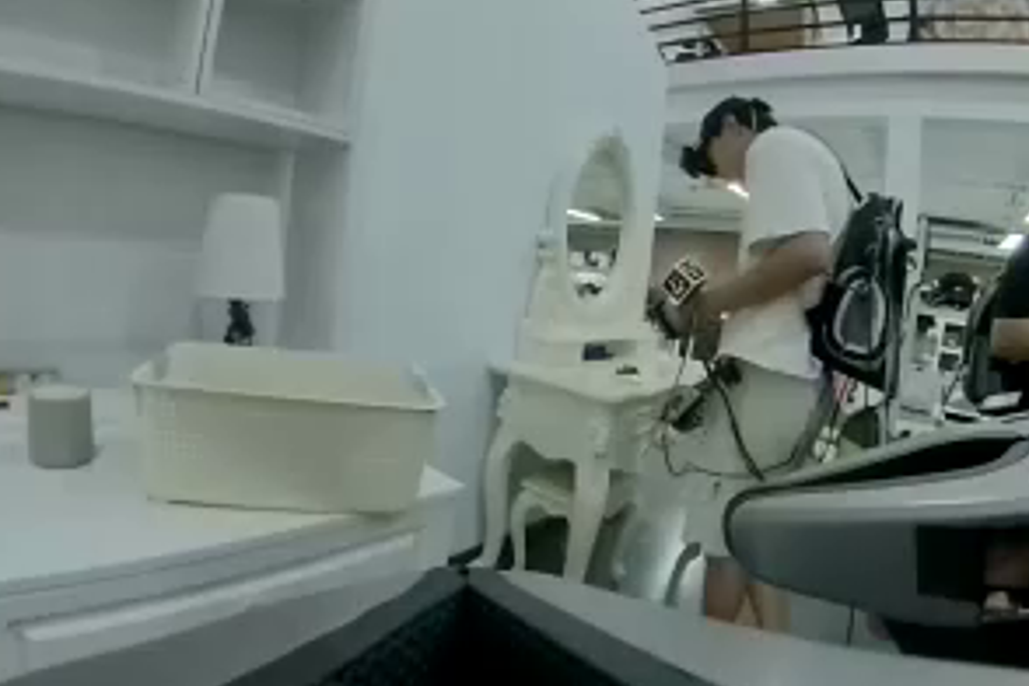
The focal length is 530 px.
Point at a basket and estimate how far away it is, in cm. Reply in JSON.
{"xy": [239, 425], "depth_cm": 54.8}
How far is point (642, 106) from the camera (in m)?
2.085
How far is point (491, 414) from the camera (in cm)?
170.3
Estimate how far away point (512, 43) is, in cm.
149.0
